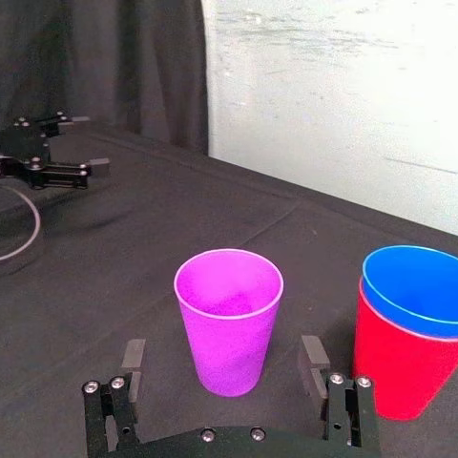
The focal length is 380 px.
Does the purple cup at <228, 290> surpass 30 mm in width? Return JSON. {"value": true}
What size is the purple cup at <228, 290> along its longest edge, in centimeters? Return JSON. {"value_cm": 9}
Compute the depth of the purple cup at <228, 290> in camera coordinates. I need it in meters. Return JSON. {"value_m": 0.26}
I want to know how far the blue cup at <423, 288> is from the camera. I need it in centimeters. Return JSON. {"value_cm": 23}
